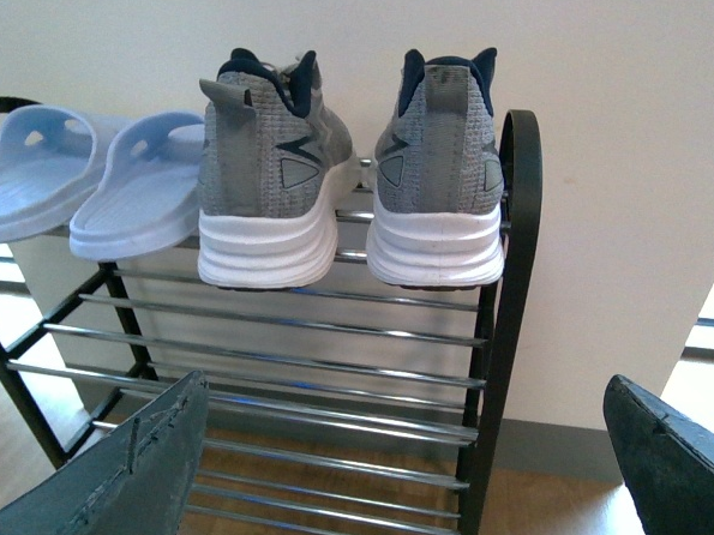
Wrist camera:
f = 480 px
[request] Is it more than 150 mm from the camera to pixel (245, 209)? Yes or no?
[reply] yes
[request] 510 mm: is pixel (153, 388) farther than that from the camera? Yes or no?
[reply] yes
[request] Of the two, pixel (318, 488) and pixel (141, 180), which is closest to the camera?
[reply] pixel (141, 180)
[request] Pixel (436, 154): more than 160 mm from the lens or not? Yes or no?
[reply] yes
[request] Looking at this photo, what's the depth of pixel (490, 220) (millimeters)? Just the number.
[reply] 268
[request] Based on this photo, what's the distance between pixel (436, 154) and pixel (153, 388) (millimeters)? Just the number.
[reply] 546
[request] Estimate the distance between the camera and pixel (64, 206). (in millimeters) Just the number.
[reply] 360
[request] Estimate the real-world distance between pixel (490, 220) and pixel (64, 206). (in millimeters) Just the number.
[reply] 308
